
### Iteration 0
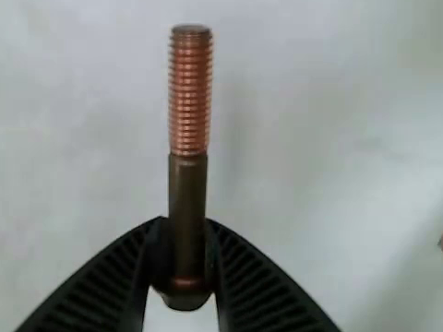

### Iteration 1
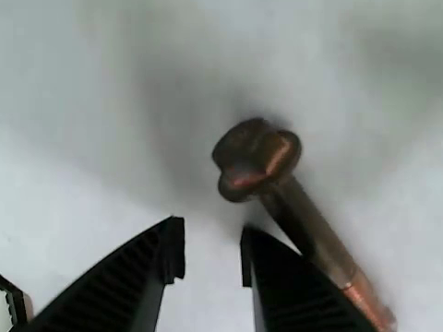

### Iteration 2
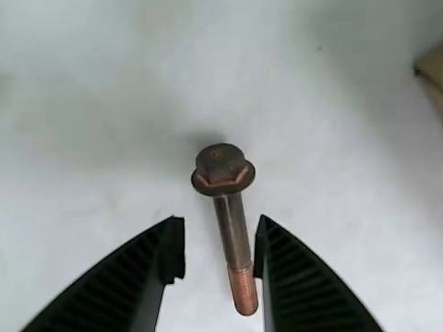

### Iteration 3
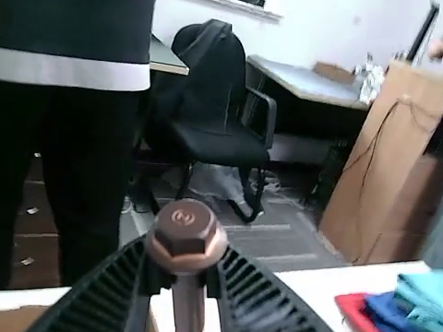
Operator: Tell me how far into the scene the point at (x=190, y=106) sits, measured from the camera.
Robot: 179.2 centimetres
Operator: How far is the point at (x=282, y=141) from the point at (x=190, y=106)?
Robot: 81.7 centimetres
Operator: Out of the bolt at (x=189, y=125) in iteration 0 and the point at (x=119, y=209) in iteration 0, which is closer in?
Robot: the bolt at (x=189, y=125) in iteration 0
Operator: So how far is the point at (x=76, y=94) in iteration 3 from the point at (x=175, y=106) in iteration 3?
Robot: 104.2 centimetres
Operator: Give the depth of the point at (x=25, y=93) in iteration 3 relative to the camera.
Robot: 69.0 centimetres
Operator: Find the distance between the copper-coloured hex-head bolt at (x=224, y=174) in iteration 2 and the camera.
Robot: 13.1 centimetres
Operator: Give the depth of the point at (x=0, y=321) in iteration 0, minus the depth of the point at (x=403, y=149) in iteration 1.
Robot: 7.4 centimetres
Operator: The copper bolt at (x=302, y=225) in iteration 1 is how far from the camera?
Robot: 11.1 centimetres
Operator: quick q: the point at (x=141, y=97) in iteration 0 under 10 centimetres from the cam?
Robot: no
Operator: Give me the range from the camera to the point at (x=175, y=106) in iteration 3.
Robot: 175.8 centimetres
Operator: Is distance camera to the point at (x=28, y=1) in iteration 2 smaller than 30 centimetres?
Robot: yes
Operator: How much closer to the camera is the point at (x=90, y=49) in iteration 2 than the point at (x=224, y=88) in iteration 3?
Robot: 174.9 centimetres
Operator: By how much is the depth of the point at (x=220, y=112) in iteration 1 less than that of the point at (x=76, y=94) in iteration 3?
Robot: 62.0 centimetres
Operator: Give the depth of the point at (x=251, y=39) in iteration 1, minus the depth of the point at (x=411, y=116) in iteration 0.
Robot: -8.9 centimetres
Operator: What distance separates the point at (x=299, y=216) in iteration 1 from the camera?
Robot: 11.0 centimetres
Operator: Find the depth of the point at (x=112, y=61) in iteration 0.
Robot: 13.7 centimetres
